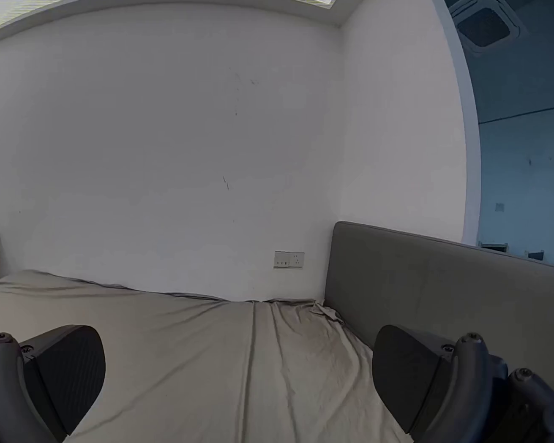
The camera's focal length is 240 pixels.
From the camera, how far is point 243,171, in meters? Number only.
1.283
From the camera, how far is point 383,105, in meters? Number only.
1.043
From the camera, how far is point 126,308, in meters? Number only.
0.957
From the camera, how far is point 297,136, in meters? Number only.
1.339
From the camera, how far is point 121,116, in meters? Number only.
1.079
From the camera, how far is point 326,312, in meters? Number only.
1.260
